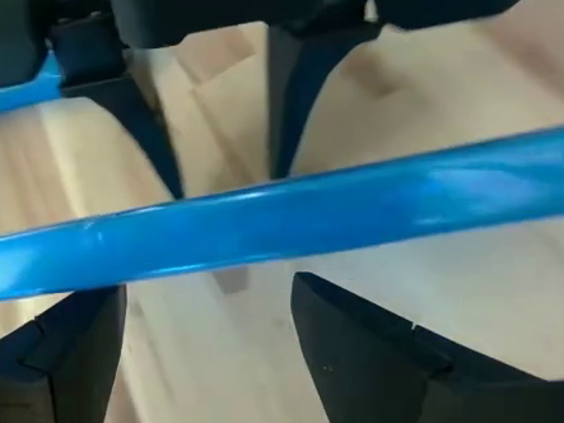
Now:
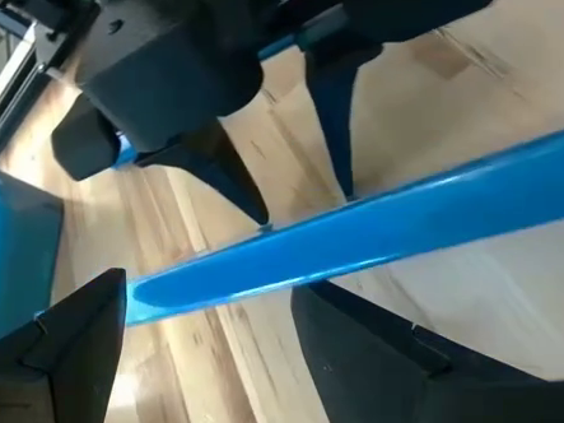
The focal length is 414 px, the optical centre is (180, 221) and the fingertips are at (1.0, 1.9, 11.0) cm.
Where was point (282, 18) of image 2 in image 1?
out of view
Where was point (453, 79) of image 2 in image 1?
[385, 97]
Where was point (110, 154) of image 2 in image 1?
[30, 65]
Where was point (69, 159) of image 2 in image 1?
out of view
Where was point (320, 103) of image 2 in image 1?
[295, 75]
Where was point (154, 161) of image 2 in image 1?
[85, 93]
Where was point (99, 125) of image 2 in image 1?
[26, 18]
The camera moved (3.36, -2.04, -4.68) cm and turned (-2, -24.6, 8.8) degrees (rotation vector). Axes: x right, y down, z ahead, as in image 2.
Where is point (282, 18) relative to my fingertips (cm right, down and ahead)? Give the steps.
In image 1: out of view, so can't triangulate
Estimated depth ≈ 15.8 cm
Right of the camera = (x − centre x) × depth / focal length = (282 − 180) × 15.8 / 414 = 3.9 cm
Down from the camera = (y − centre y) × depth / focal length = (18 − 221) × 15.8 / 414 = -7.7 cm
Offset = (right, down, depth) − fingertips = (3.9, -7.7, 15.8) − (1.0, 1.9, 11.0) = (2.9, -9.6, 4.8) cm
Would the fingertips close on that exact spot? no
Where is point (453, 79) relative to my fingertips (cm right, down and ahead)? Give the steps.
In image 1: (385, 97)
Lens distortion: small
Without the rotation = (385, 97) rotated by (2, 24.6, -8.8) degrees = (658, -34)
Shift in x = 658 − 453 = 205 px
Pixels from centre = 658 − 180 = 478 px
Depth = (focal length × move right − pixels from centre × move ahead) / shift = (414 × 3.36 − 478 × (-4.68)) / 205 = (1391.04 − (-2237.04)) / 205 = 3628.08 / 205 = 17.7 cm
Right of the camera ≈ 11.9 cm
Down from the camera ≈ -6.1 cm
Offset = (right, down, depth) − fingertips = (11.9, -6.1, 17.7) − (1.0, 1.9, 11.0) = (10.9, -8.0, 6.7) cm
Would the fingertips close on that exact spot? no
